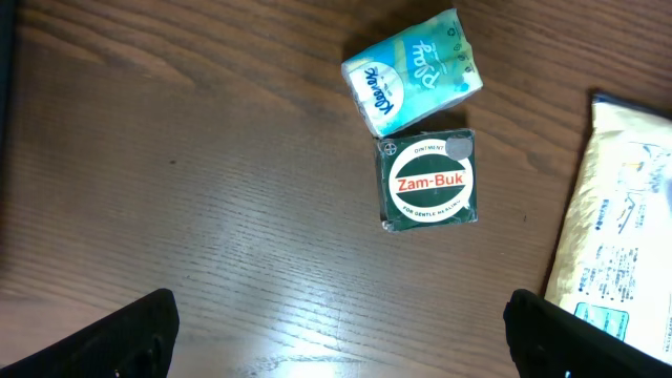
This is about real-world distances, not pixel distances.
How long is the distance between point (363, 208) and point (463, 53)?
0.12 meters

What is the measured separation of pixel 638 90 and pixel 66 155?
1.335ft

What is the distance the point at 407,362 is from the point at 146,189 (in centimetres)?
24.3

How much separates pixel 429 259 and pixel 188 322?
7.62 inches

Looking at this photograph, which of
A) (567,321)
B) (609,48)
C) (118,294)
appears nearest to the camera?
(567,321)

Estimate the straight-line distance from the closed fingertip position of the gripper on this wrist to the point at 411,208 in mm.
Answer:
142

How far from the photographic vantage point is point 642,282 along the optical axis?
0.878ft

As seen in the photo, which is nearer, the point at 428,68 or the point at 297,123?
the point at 428,68

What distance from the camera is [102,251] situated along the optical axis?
0.25m

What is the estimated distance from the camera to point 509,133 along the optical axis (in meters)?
0.24

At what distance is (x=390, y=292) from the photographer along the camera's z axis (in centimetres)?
26.5

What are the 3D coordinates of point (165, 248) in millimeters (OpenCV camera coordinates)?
(-129, 43, 251)

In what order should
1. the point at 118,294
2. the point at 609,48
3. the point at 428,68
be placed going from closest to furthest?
the point at 428,68 < the point at 609,48 < the point at 118,294

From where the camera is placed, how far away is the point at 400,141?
0.22 m

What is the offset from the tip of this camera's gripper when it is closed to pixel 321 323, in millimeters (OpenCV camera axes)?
(-13, 72, 173)

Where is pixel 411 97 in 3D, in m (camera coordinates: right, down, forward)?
(0.043, -0.056, 0.205)

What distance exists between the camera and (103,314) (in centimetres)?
26.0

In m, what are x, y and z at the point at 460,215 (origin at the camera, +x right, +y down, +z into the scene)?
(0.082, 0.017, 0.229)

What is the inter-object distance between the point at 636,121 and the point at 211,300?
0.34 m

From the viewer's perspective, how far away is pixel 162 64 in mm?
226

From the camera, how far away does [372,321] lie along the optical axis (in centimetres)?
26.9

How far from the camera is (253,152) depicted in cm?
24.0

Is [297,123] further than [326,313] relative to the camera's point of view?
No

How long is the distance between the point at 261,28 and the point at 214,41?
0.106 ft

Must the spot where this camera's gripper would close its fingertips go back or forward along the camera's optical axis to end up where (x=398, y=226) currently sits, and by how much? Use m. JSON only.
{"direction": "forward", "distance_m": 0.133}

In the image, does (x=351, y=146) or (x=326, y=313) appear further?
(x=326, y=313)

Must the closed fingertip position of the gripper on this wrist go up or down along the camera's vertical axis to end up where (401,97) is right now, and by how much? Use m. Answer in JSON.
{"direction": "up", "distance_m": 0.090}
